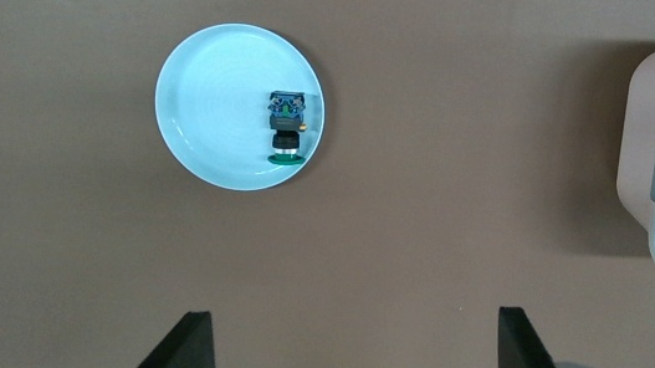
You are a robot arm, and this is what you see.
Distance the end effector must still advance to draw even with the blue plate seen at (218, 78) in millimetres?
379 millimeters
How far across, left or right, is the blue plate from the jaws in millimetres?
181 millimeters left
Determine, in the wrist camera frame, whether the TCP must shift up or down to point straight at the blue plate.
up
